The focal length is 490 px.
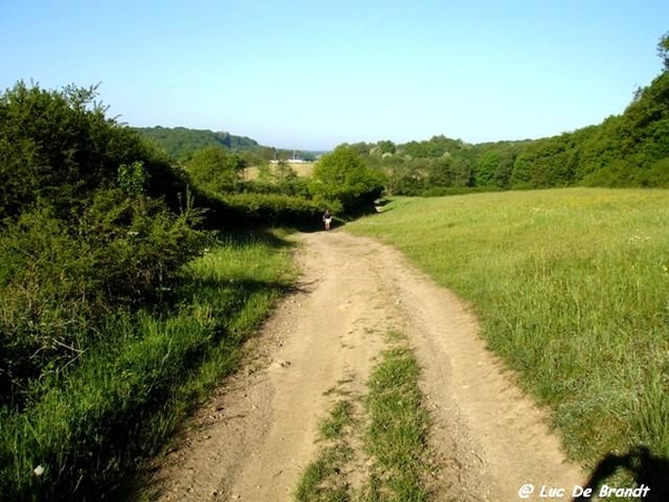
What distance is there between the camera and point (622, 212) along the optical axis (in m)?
19.3

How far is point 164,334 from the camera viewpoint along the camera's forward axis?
6.50m

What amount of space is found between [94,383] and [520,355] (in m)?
4.85

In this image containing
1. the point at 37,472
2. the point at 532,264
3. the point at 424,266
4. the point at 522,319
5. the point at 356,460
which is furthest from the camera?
the point at 424,266

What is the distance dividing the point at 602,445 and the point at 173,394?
419 centimetres

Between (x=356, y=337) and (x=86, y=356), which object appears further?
(x=356, y=337)

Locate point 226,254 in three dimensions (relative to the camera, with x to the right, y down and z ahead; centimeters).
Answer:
(-303, 11, 1380)

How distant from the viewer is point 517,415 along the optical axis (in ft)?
16.3

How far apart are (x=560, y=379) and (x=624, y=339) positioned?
37.1 inches

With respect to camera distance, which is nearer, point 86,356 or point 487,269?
point 86,356

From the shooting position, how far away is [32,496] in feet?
11.3

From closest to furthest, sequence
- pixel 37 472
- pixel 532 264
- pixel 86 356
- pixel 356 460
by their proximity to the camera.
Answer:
pixel 37 472, pixel 356 460, pixel 86 356, pixel 532 264

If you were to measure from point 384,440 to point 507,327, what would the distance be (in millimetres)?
3247

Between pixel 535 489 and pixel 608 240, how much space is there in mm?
9811

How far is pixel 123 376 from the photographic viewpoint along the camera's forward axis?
530cm

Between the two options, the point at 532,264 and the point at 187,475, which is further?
the point at 532,264

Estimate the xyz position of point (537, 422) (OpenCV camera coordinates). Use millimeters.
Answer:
(1970, 1657, 4746)

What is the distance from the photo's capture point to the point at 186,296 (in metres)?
8.30

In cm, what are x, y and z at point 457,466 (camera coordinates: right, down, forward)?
(106, 185, 421)

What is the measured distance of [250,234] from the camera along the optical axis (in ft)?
69.3

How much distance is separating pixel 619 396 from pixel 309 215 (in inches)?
1404

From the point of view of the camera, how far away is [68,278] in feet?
21.7

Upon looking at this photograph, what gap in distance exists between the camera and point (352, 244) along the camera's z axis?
20500mm
